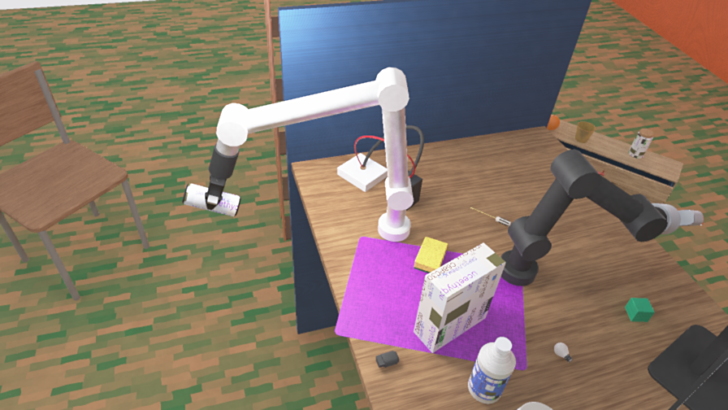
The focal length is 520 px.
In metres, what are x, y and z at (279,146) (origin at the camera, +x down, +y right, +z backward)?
(-0.248, -0.363, -2.208)

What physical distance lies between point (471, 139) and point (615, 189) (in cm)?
67.6

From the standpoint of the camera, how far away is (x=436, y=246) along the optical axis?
4.327 feet

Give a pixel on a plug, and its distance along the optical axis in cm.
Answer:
(387, 359), 108.6 cm

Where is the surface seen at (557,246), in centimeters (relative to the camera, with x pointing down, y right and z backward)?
(11.0, 52.0, -138.5)

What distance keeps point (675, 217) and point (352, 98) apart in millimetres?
785

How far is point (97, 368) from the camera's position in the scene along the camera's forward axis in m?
2.046

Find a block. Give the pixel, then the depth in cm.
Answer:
(639, 309), 119.3 cm

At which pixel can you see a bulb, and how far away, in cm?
(563, 351), 111.8 cm

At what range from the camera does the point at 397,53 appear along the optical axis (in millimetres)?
1439

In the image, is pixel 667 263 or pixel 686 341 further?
pixel 667 263

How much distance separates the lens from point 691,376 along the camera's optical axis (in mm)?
1107

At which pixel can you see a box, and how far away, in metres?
(457,296), 1.018 metres

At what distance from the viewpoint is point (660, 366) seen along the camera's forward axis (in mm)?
1121

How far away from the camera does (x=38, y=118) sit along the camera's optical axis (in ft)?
7.211

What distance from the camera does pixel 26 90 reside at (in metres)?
2.107

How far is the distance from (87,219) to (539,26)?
231.1cm

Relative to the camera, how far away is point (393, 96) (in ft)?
3.508

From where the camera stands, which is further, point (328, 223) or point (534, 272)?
point (328, 223)

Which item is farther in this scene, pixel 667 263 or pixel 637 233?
pixel 667 263

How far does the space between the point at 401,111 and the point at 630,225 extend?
1.838 ft
